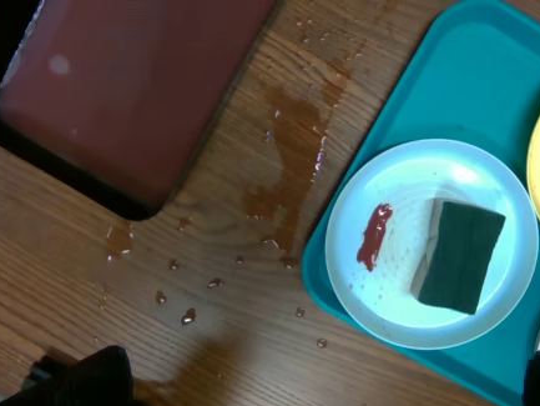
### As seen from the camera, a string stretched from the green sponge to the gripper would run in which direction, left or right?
left

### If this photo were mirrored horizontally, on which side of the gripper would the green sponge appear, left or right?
left

